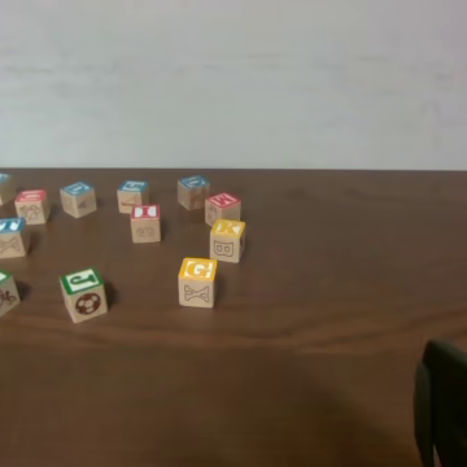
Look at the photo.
the lone yellow block @ <197, 282> forward offset from the gripper tips along the gripper's pointing direction: 22.7 centimetres
